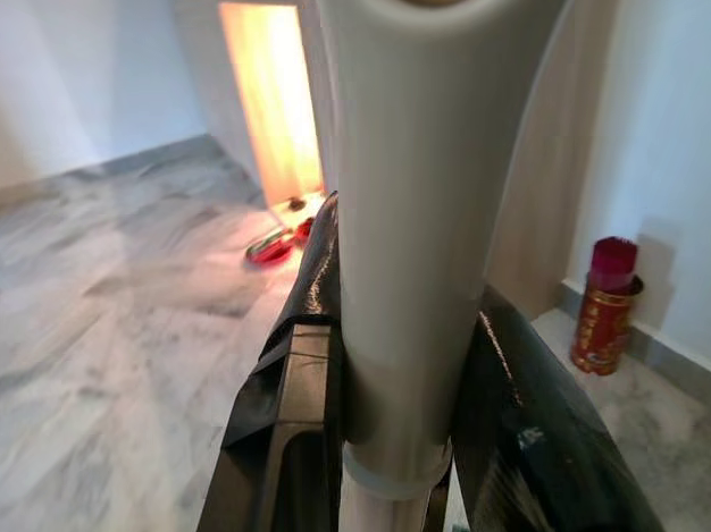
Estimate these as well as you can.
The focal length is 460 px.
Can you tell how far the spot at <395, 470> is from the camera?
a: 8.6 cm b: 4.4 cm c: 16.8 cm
a
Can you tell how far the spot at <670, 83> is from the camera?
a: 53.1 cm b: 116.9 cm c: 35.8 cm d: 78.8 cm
d
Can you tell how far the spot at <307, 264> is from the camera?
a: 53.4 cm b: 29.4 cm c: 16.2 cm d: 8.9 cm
d
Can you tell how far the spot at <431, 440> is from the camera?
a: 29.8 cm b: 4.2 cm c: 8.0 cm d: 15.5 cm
c
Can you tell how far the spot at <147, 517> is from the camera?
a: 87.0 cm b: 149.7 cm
a
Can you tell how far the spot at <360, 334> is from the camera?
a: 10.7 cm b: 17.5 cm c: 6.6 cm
c
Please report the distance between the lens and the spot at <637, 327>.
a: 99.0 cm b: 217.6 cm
a
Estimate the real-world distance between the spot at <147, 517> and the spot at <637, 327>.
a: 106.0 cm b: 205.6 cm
a
